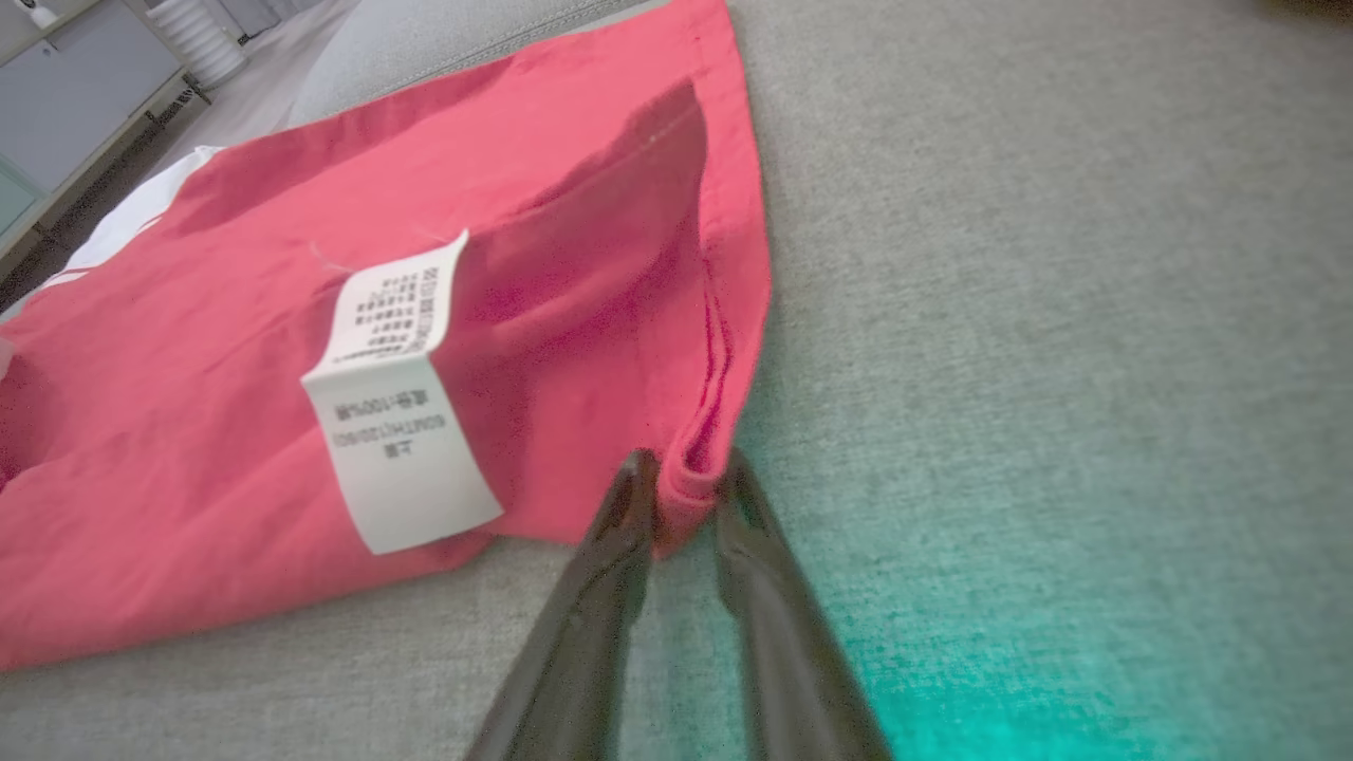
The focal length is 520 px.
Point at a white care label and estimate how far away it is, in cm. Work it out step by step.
Pixel: (410, 482)
Opposite edges: (379, 265), (413, 545)
Apparent span = sqrt((413 - 379)^2 + (545 - 265)^2) = 282 px
Physical span ≈ 5.4 cm
Depth = focal length * physical span / apparent span = 520 * 5.4 / 282 = 10.0 cm
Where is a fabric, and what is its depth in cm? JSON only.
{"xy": [175, 524], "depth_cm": 12.5}
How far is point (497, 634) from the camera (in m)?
0.099
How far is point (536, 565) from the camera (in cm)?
10.3
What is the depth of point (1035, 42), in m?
0.138
